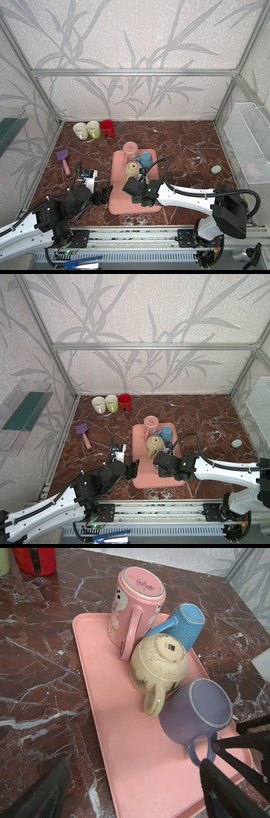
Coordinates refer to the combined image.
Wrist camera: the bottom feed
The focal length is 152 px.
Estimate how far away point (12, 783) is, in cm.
18.5
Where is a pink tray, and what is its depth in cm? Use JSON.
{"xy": [130, 758], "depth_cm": 23.5}
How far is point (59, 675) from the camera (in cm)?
26.2
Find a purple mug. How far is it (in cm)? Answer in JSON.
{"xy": [196, 712], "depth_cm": 20.7}
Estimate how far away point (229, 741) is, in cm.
18.1
